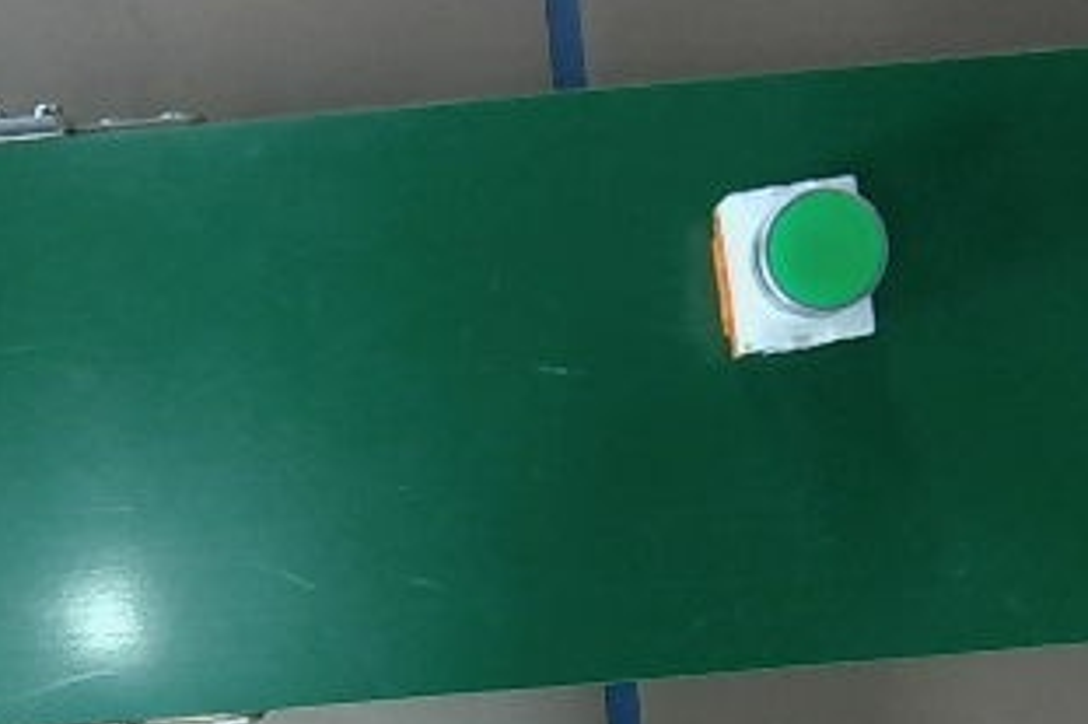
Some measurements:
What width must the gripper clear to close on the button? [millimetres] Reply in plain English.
The button is roughly 28 mm across.

